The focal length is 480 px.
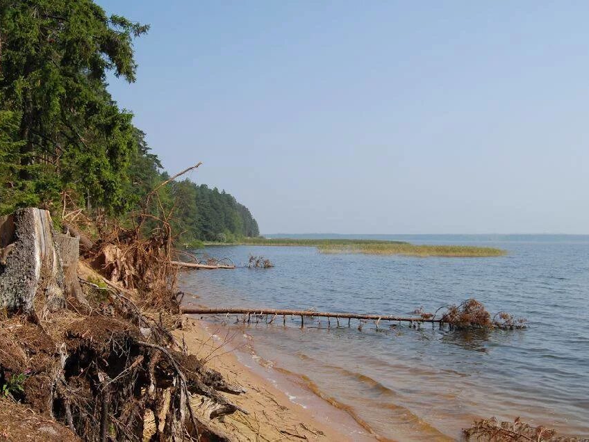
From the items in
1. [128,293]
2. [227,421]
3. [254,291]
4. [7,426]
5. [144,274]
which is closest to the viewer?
[7,426]

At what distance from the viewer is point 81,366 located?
4337 millimetres

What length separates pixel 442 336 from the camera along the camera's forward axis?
638 inches

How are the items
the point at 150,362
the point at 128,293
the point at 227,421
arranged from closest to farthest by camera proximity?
the point at 150,362 < the point at 227,421 < the point at 128,293

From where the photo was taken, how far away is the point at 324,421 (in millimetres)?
7782

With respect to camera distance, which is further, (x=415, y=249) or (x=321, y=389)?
(x=415, y=249)

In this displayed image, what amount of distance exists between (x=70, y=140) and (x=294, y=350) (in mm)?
11271

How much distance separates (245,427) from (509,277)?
35563mm

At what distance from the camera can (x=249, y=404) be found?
7.30m

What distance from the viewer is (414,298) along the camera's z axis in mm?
25160

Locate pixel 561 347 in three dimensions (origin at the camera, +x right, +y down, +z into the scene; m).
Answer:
(8.29, 3.94, 14.99)

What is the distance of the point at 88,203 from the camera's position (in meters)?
16.7

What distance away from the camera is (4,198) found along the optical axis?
1275cm

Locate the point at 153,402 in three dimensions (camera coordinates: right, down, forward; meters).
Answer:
(-1.29, 1.67, 4.34)

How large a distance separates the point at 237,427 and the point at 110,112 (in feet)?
43.7

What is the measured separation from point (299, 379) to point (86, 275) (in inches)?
192

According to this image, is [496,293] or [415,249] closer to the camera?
[496,293]

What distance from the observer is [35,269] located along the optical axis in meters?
4.48

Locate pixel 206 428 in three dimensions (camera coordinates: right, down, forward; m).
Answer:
(-0.82, 1.93, 4.42)

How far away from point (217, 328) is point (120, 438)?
1119 centimetres

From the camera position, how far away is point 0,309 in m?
4.28

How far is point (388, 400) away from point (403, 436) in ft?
5.64

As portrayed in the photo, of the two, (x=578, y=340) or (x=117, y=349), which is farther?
(x=578, y=340)
